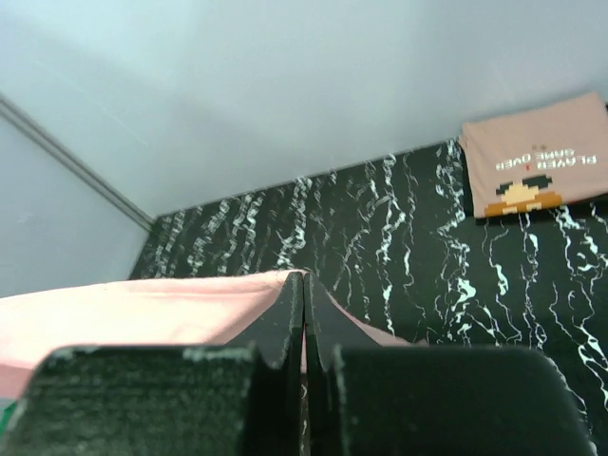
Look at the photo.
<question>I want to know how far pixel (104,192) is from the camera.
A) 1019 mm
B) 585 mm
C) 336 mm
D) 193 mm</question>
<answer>A</answer>
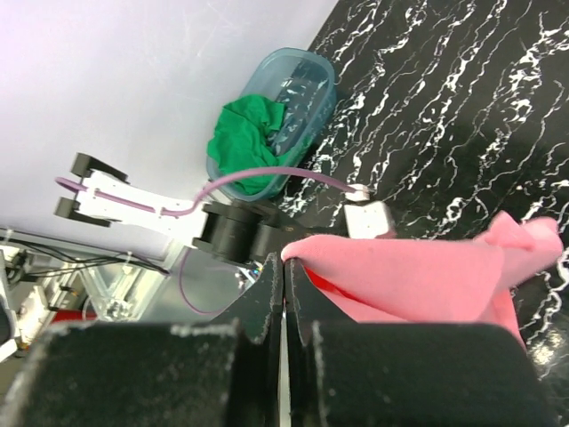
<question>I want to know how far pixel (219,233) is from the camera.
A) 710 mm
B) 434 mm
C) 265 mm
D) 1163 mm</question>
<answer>B</answer>
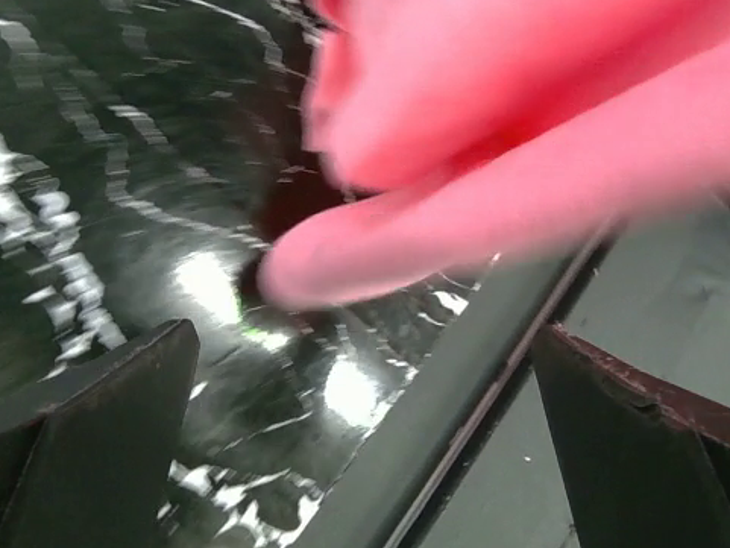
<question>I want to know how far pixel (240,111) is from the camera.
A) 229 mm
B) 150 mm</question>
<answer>A</answer>
